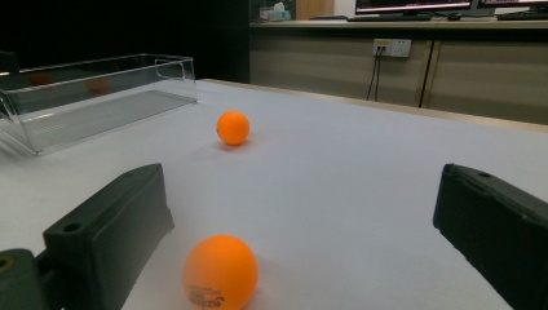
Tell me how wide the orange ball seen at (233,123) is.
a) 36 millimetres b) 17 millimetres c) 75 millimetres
a) 36 millimetres
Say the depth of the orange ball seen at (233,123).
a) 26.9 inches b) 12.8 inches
b) 12.8 inches
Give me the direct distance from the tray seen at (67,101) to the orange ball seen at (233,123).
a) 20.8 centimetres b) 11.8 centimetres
a) 20.8 centimetres
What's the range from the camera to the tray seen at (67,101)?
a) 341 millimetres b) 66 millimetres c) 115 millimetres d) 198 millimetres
a) 341 millimetres
